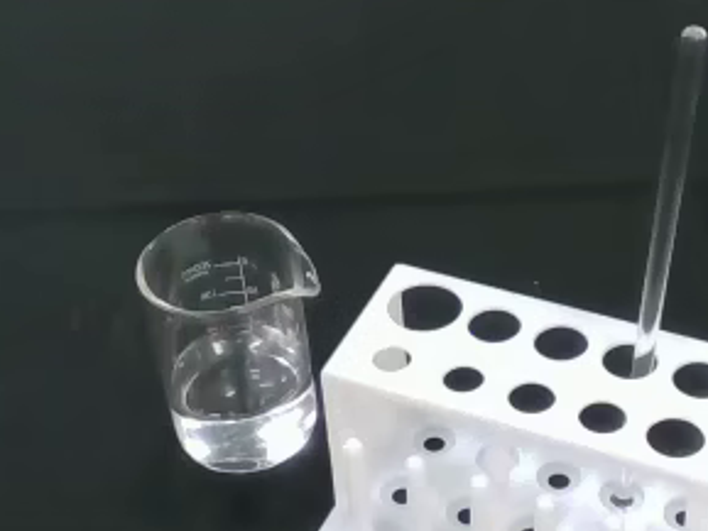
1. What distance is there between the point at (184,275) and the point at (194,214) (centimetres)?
15.6 cm
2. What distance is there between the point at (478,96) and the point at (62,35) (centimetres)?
27.2 cm
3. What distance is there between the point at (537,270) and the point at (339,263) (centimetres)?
10.2 cm
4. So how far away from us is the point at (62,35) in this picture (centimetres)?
95.9 cm
